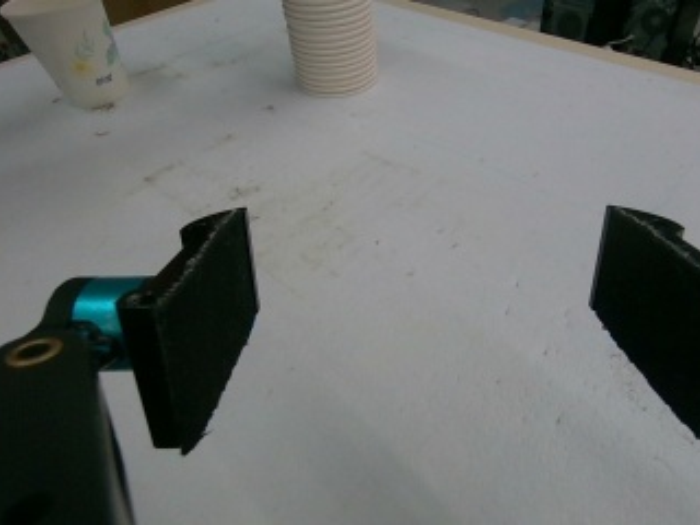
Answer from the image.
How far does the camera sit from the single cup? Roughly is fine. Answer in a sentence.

That's 40 cm.

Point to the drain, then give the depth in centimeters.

I can't answer that: there isn't a drain in the photo.

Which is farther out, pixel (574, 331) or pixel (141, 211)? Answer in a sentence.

Pixel (141, 211) is farther.

